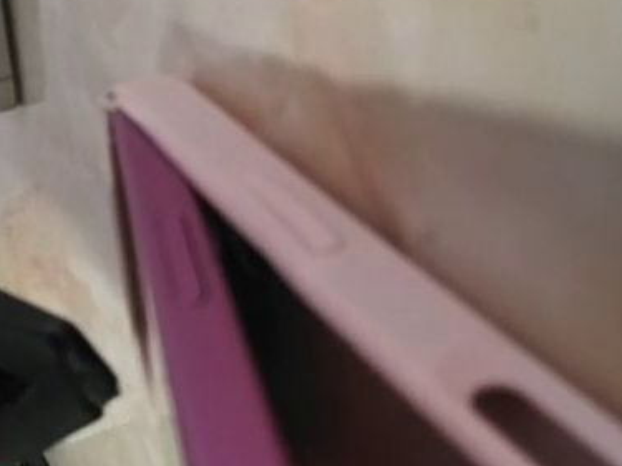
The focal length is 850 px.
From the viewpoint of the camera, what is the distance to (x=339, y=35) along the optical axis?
0.089 meters

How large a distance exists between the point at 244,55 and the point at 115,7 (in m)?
0.054

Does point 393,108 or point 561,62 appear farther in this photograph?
point 393,108

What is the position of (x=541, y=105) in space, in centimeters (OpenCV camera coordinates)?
(1.8, -1.0, 6.6)

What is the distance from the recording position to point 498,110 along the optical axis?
7.1 centimetres

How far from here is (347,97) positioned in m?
0.091

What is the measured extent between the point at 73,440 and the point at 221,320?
333 millimetres

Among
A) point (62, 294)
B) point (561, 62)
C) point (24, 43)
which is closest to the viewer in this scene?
point (561, 62)

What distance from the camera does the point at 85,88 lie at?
7.35 inches

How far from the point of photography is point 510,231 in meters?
0.074

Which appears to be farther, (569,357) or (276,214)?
(276,214)

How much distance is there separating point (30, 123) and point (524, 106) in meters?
0.219

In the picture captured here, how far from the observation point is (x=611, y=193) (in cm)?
6.2

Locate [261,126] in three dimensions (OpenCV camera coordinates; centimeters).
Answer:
(-0.7, -1.4, 11.2)

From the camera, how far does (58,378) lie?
0.131 meters

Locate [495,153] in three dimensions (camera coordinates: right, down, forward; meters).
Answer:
(0.016, -0.007, 0.073)

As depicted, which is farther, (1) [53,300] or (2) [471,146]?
(1) [53,300]

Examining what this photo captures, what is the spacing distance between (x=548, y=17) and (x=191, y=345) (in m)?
0.042

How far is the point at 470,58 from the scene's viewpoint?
7.2 cm

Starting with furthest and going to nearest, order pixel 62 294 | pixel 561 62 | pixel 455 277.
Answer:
pixel 62 294
pixel 455 277
pixel 561 62

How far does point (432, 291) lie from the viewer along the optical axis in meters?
0.080
